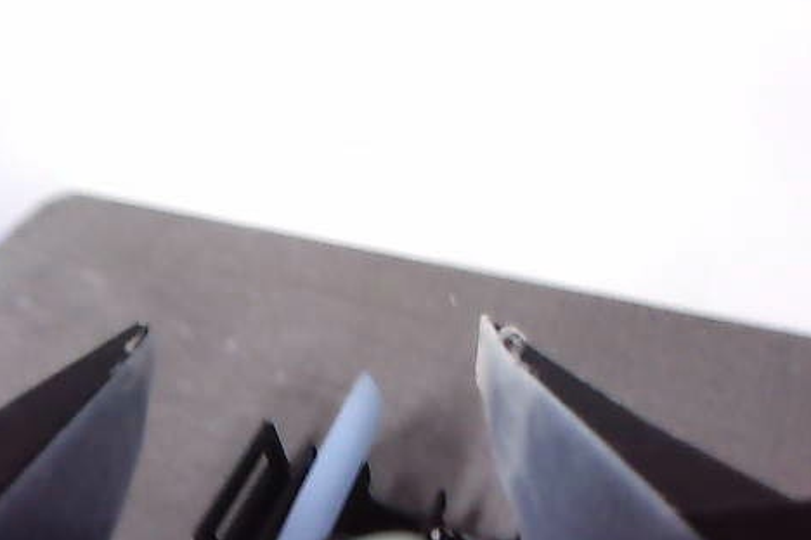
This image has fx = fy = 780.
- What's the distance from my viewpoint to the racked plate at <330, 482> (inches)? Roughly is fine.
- 21in
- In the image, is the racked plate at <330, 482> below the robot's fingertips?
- yes
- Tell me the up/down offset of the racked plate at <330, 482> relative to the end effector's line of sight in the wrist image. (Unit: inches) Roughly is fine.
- down 12in
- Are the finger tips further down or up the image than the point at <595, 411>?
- up
